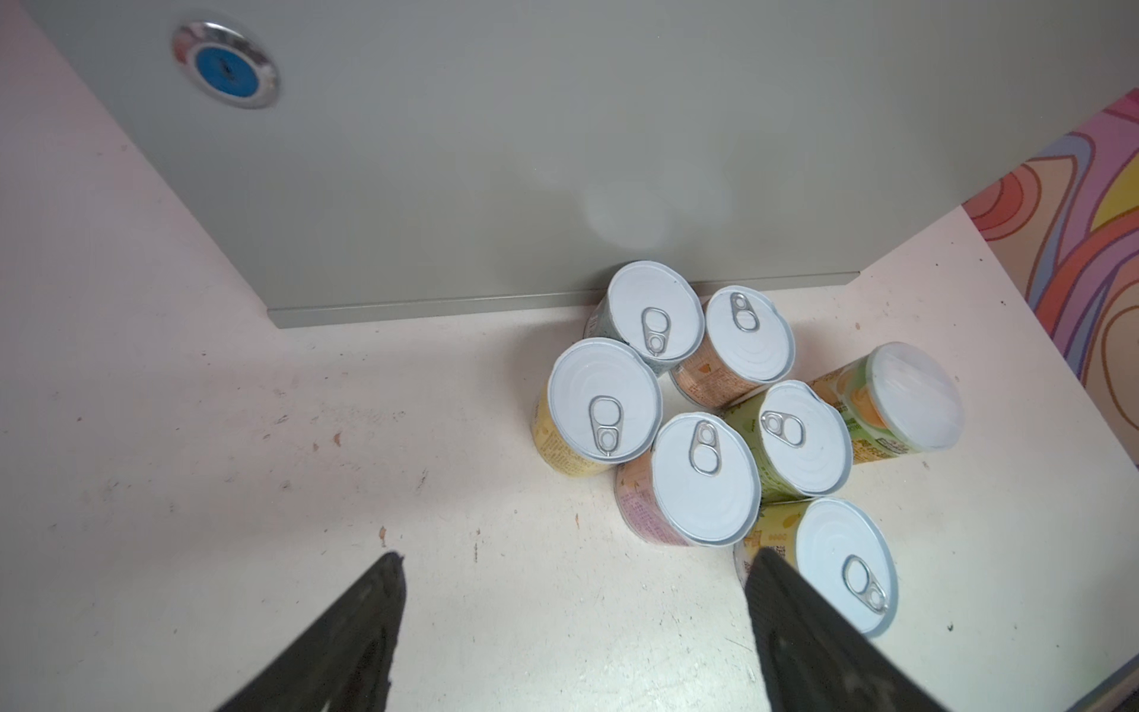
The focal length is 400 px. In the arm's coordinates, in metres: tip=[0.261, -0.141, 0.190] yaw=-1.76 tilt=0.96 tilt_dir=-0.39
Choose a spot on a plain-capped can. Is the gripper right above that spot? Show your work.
Plain-capped can: pixel (598, 413)
Going straight down, the gripper lands at: (490, 571)
Offset right in the picture ≈ 0.052 m
Offset up in the picture ≈ 0.079 m
Picture right, in the arm's axes = (cos(yaw), sin(yaw)) = (cos(-1.76), sin(-1.76)) = (-0.188, -0.982)
Picture up, in the arm's axes = (-sin(yaw), cos(yaw)) = (0.982, -0.188)
Move = offset right × picture right + offset up × picture up = 0.052 × (-0.188, -0.982) + 0.079 × (0.982, -0.188) = (0.068, -0.066) m
New position = tip + move = (0.261, -0.141) + (0.068, -0.066) = (0.329, -0.207) m
Length of the move = √(0.068² + (-0.066)²) = 0.095 m
Lined up (within 0.02 m)? 0.095 ≥ 0.02, so no
